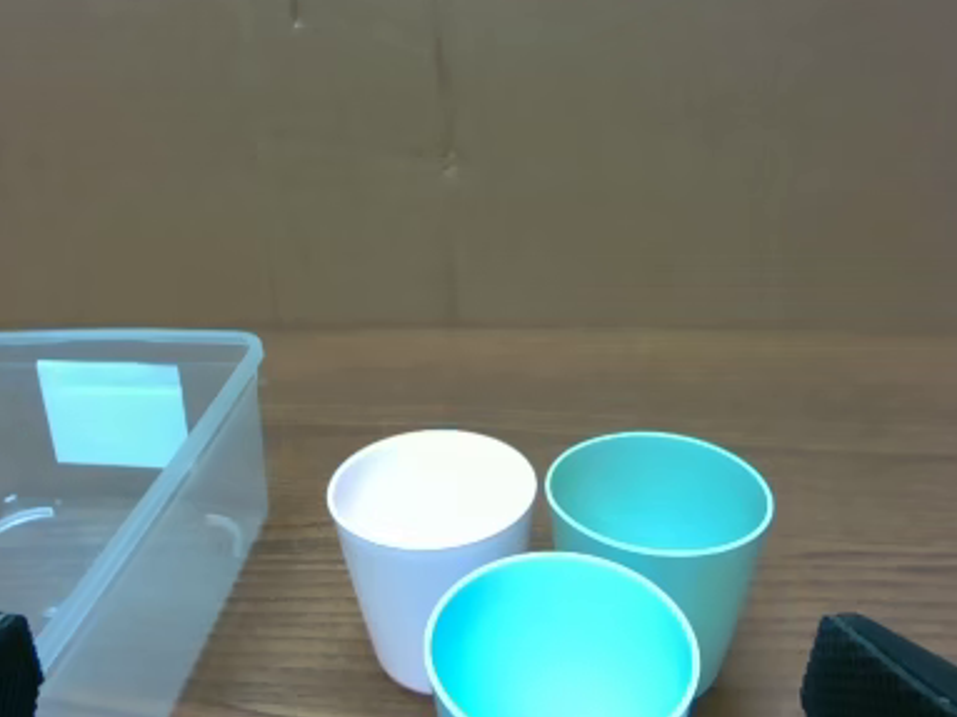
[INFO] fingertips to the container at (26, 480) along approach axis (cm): 31.4
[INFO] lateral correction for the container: left
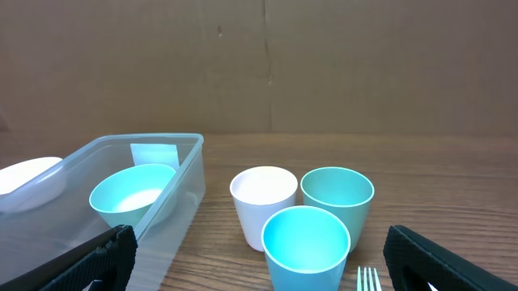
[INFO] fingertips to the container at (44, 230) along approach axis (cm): 17.4
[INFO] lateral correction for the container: left
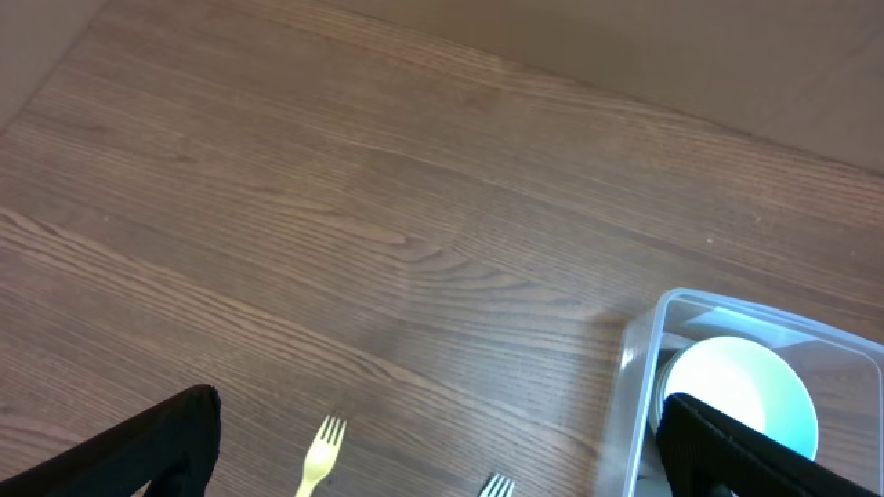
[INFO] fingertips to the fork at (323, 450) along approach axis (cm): 20.7
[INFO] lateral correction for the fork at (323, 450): left
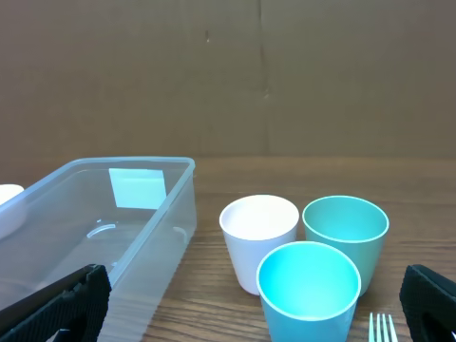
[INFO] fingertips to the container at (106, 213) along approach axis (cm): 31.3
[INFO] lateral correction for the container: left
